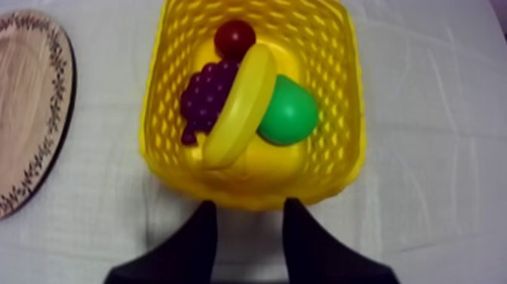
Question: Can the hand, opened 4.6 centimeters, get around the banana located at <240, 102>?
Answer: Yes

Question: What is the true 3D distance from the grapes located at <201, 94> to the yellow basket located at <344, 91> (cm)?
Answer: I get 13.7 centimeters.

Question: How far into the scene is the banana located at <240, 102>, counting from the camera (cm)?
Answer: Roughly 25.4 centimeters from the viewpoint.

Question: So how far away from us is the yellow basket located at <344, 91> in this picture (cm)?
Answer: It's 27.3 centimeters away.

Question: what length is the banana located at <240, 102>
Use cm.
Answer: My estimate is 12.4 centimeters.

